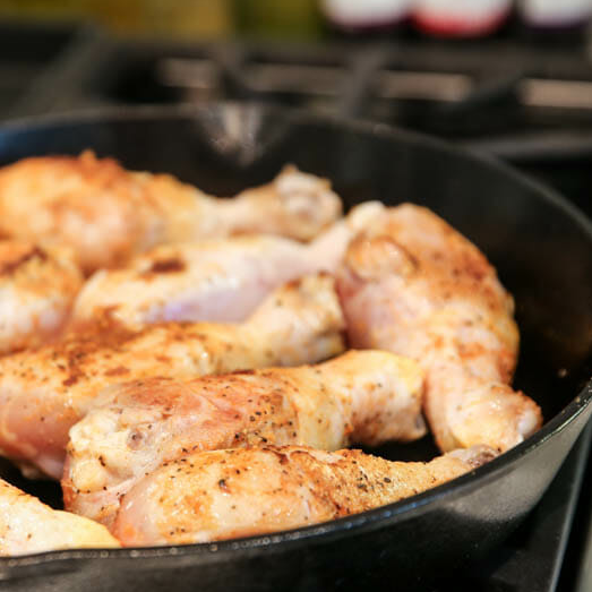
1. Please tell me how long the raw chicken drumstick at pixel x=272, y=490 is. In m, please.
0.123 m
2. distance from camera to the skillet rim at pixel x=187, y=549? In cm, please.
56.1 cm
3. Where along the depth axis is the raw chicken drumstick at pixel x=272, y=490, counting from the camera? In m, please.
0.600 m
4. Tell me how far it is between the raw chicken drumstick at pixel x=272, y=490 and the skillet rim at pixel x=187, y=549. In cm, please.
5.0 cm
